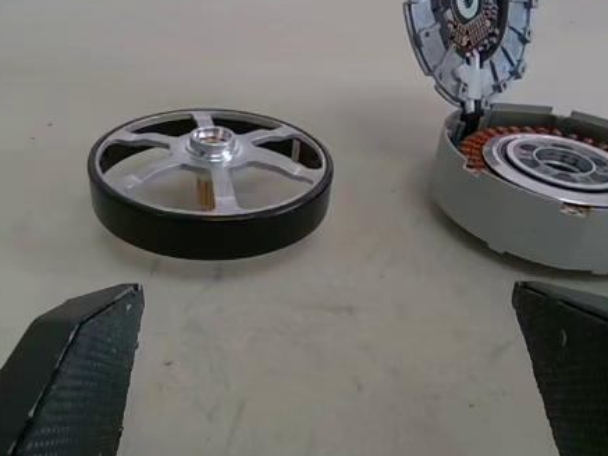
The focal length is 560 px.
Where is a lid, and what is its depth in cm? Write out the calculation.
Position in the image: (470, 4)
Opposite edges: (405, 13), (532, 13)
Size in the image = 532 − 405 = 127 px
Actual size ≈ 5.4 cm
Depth = focal length × actual size ÷ size in the image = 560 × 5.4 ÷ 127 = 23.8 cm
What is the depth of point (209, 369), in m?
0.151
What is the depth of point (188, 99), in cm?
30.2
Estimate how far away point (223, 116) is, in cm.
23.4
